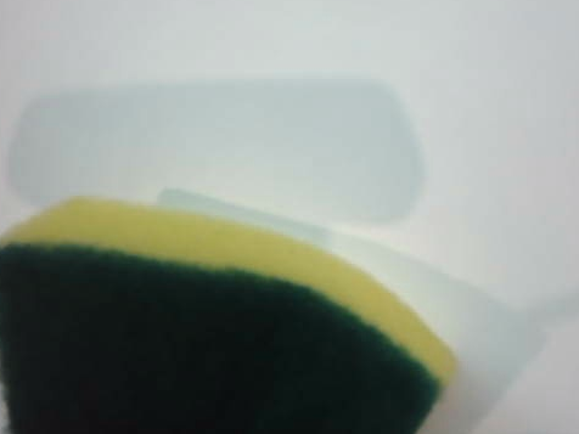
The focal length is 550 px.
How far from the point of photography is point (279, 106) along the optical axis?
109 millimetres

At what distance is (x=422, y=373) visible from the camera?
3.11 inches

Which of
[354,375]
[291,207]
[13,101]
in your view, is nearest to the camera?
[354,375]

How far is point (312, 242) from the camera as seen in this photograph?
0.107 meters

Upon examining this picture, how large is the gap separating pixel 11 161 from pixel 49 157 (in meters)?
0.011

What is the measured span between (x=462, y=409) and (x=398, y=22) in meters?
0.070

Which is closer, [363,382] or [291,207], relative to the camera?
[363,382]

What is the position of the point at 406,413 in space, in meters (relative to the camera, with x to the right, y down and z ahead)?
(0.017, 0.029, 0.080)

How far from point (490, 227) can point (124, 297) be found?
6.2 centimetres

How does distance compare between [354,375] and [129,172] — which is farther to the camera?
[129,172]

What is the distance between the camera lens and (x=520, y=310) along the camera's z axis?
0.093 m

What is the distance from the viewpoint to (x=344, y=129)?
0.343 feet

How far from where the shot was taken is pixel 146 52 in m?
0.120

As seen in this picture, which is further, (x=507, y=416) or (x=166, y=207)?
(x=166, y=207)

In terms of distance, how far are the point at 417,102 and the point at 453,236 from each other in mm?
25

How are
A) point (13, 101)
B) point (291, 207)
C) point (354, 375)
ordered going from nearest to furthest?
point (354, 375)
point (291, 207)
point (13, 101)

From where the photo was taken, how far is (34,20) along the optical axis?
131 mm

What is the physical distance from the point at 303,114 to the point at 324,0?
0.071ft

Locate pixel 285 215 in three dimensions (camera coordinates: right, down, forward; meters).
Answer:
(-0.001, 0.000, 0.109)

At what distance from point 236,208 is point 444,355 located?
0.049m

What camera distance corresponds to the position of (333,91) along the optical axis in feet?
0.345

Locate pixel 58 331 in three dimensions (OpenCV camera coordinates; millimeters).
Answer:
(-36, 18, 88)

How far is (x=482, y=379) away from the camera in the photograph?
0.312 feet
